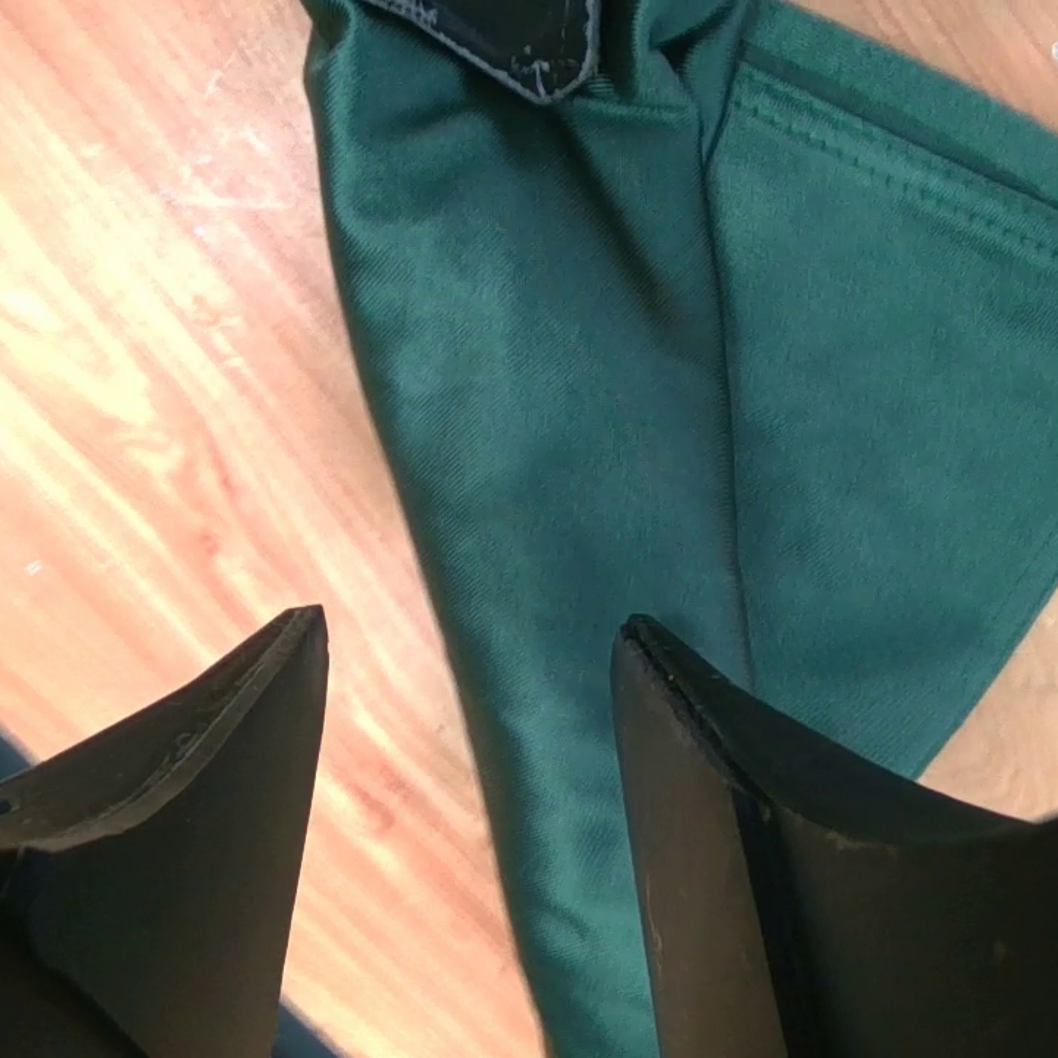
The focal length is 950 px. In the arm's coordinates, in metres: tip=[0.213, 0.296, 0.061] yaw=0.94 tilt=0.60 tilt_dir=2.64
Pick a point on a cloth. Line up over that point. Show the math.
Cloth: pixel (782, 325)
Going straight down, the gripper lands at: (483, 561)
Offset right in the picture ≈ 0.054 m
Offset up in the picture ≈ 0.045 m
Picture right, in the arm's axes = (cos(yaw), sin(yaw)) = (cos(0.94), sin(0.94)) = (0.590, 0.808)
Picture up, in the arm's axes = (-sin(yaw), cos(yaw)) = (-0.808, 0.590)
Move = offset right * picture right + offset up * picture up = 0.054 * (0.590, 0.808) + 0.045 * (-0.808, 0.590) = (-0.005, 0.070) m
Target = tip + move = (0.213, 0.296) + (-0.005, 0.070) = (0.208, 0.366) m
Length of the move = sqrt((-0.005)^2 + 0.070^2) = 0.070 m
Lined up to begin with (within 0.02 m)? 0.070 >= 0.02, so no
